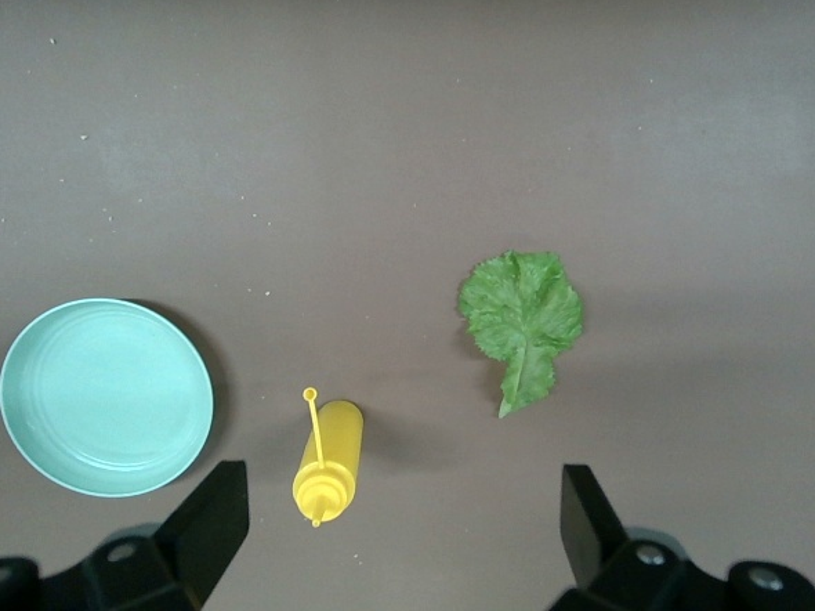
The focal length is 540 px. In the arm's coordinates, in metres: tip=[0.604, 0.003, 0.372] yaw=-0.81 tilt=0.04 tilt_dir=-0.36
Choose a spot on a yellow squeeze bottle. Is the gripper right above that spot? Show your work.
Yellow squeeze bottle: at (323, 487)
Going straight down, the gripper lands at: (418, 304)
Error right in the picture: about -0.071 m
Error up in the picture: about -0.114 m
Picture right, in the arm's axes = (cos(yaw), sin(yaw)) = (cos(-0.81), sin(-0.81)) = (0.689, -0.724)
Picture up, in the arm's axes = (-sin(yaw), cos(yaw)) = (0.724, 0.689)
Move = error right * picture right + error up * picture up = -0.071 * (0.689, -0.724) + (-0.114) * (0.724, 0.689) = (-0.131, -0.027) m
Target = tip + move = (0.604, 0.003) + (-0.131, -0.027) = (0.473, -0.024) m
Length of the move = sqrt((-0.131)^2 + (-0.027)^2) = 0.134 m
Lined up (within 0.02 m)? 0.134 >= 0.02, so no
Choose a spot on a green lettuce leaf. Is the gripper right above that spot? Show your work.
Green lettuce leaf: at (520, 306)
Going straight down, the gripper lands at: (418, 304)
Error right in the picture: about 0.100 m
Error up in the picture: about -0.002 m
Picture right, in the arm's axes = (cos(yaw), sin(yaw)) = (cos(-0.81), sin(-0.81)) = (0.689, -0.724)
Picture up, in the arm's axes = (-sin(yaw), cos(yaw)) = (0.724, 0.689)
Move = error right * picture right + error up * picture up = 0.100 * (0.689, -0.724) + (-0.002) * (0.724, 0.689) = (0.067, -0.074) m
Target = tip + move = (0.604, 0.003) + (0.067, -0.074) = (0.671, -0.071) m
Length of the move = sqrt(0.067^2 + (-0.074)^2) = 0.100 m
Lined up (within 0.02 m)? 0.100 >= 0.02, so no
